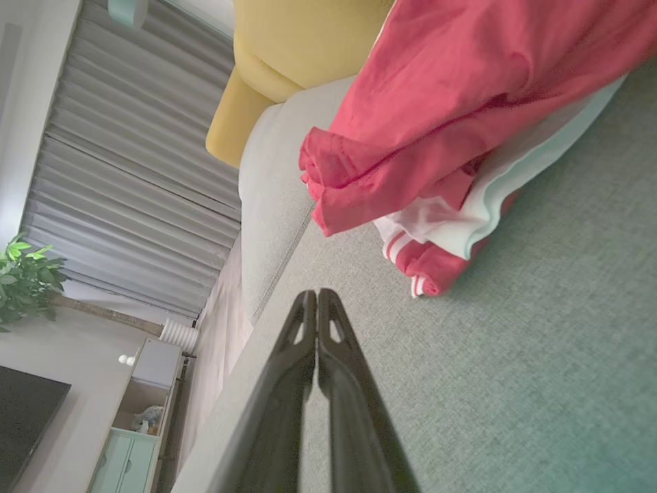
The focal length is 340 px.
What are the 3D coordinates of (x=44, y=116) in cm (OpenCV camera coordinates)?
(-259.6, -119.4, 299.0)

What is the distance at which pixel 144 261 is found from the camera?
369.7 centimetres

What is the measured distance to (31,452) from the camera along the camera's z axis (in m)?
1.85

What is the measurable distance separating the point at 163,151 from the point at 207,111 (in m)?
0.60

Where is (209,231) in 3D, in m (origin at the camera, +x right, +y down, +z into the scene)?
(-1.337, -0.171, 3.755)

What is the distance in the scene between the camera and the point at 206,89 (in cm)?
332.2

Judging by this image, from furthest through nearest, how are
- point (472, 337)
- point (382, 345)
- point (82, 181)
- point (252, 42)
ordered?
1. point (82, 181)
2. point (252, 42)
3. point (382, 345)
4. point (472, 337)

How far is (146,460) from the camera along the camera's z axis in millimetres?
1957

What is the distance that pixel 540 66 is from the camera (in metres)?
0.12

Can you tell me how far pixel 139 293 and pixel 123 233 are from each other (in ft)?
2.40

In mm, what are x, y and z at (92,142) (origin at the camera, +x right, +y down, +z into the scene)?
(-2300, -1014, 3228)

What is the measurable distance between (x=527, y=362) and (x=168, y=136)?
12.530ft

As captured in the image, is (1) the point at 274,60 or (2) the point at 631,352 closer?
(2) the point at 631,352

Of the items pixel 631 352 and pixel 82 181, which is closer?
pixel 631 352

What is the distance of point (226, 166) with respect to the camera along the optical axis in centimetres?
357.0

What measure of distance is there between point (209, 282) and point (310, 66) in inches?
132.32

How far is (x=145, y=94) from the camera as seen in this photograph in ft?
10.54

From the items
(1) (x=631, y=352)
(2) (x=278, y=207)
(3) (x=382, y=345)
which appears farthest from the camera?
(2) (x=278, y=207)

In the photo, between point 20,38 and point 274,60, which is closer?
point 274,60

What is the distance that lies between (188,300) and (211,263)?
0.55 m

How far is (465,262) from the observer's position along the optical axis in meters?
0.15

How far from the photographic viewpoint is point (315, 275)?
31.2 centimetres

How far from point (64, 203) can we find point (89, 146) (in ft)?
2.17
